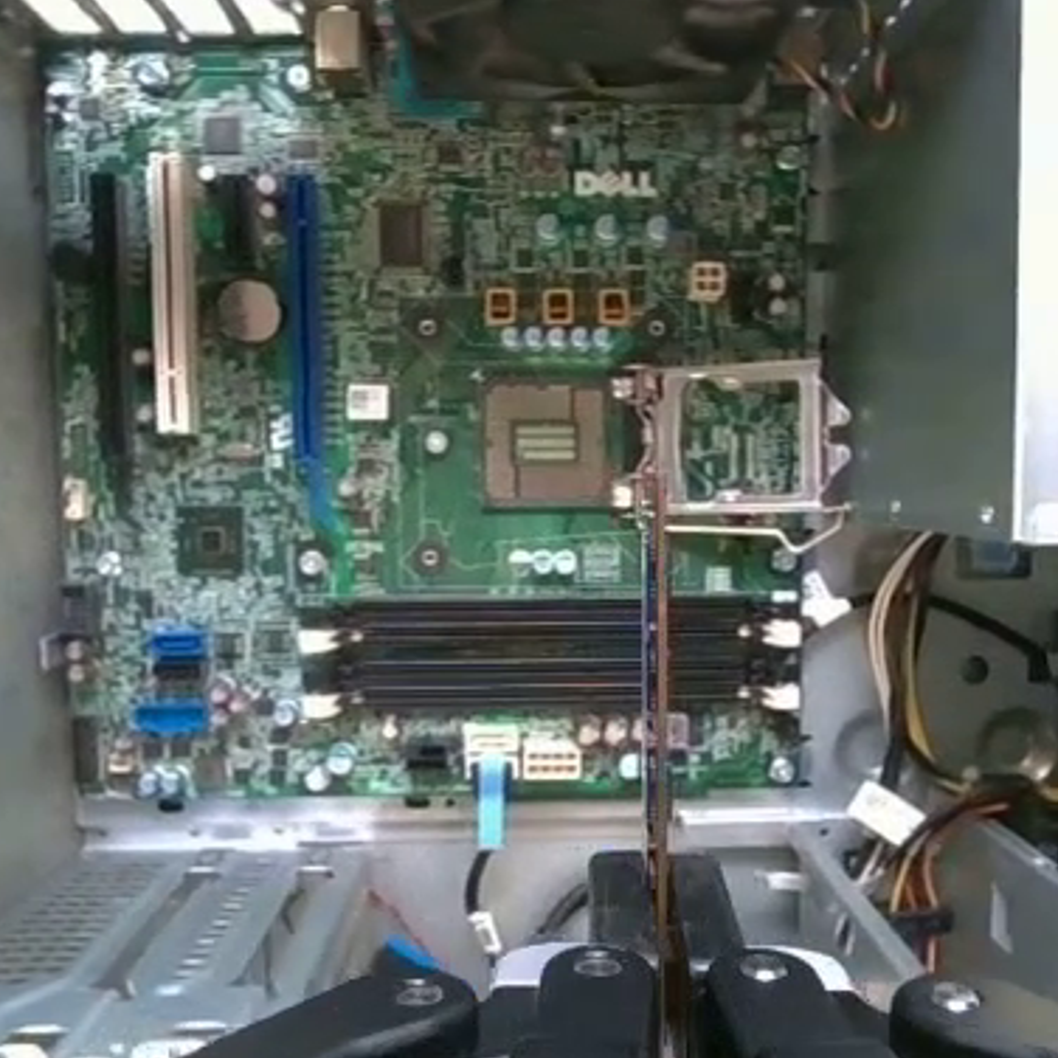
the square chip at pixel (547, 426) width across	3.9 centimeters
